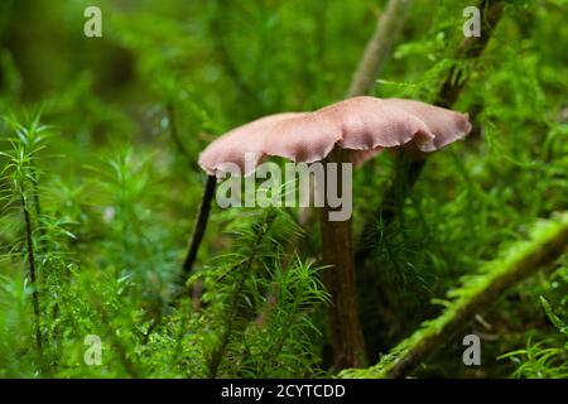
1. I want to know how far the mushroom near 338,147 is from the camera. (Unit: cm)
Roughly 20.7 centimeters
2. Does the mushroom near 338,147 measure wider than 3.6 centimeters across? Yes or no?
Yes
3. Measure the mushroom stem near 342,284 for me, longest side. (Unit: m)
Roughly 0.049 meters
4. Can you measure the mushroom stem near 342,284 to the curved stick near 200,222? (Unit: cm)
Roughly 3.7 centimeters
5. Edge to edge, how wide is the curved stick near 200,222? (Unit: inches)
Roughly 0.1 inches
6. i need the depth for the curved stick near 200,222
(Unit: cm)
Roughly 22.4 centimeters
